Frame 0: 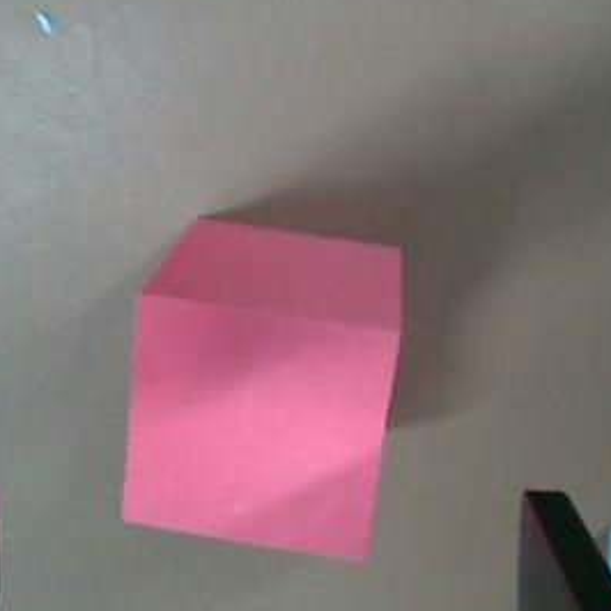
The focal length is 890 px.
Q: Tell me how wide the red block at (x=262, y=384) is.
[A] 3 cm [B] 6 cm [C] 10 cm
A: B
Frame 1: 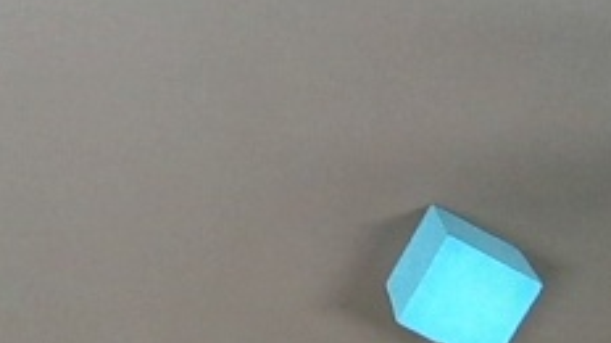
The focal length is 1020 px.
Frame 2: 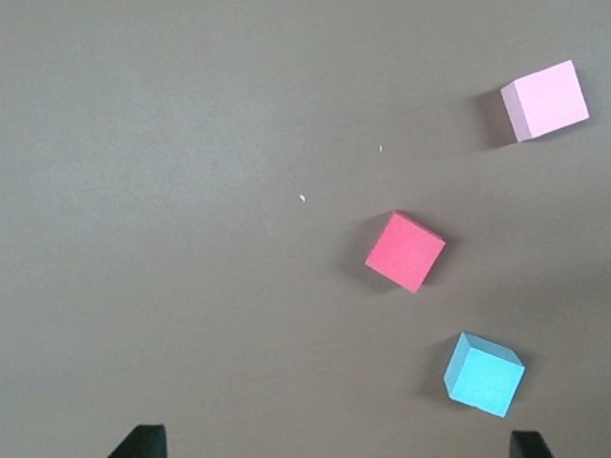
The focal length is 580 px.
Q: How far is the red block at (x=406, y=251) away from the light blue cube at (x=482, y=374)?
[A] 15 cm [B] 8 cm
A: A
